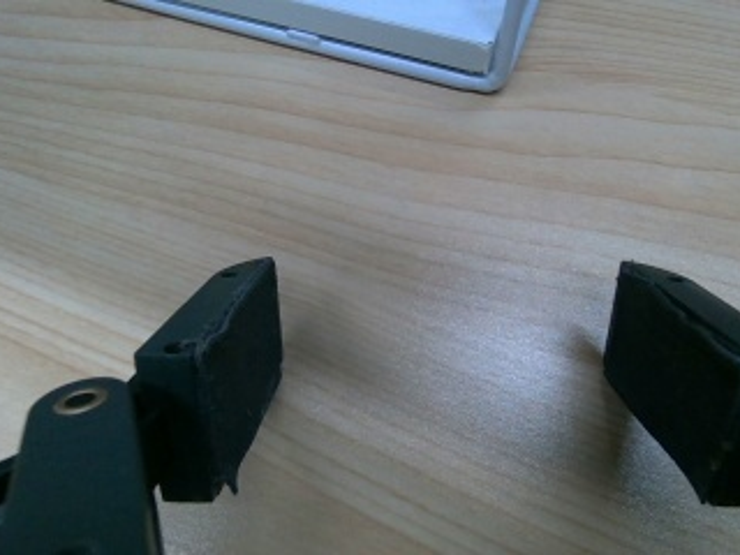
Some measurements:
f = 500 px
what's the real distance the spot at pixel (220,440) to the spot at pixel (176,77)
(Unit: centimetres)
12.0cm
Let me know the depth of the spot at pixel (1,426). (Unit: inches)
4.1in
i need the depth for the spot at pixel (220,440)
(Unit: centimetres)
6.9cm
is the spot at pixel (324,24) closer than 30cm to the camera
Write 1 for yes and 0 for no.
1
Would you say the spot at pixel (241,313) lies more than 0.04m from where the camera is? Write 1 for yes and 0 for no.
1
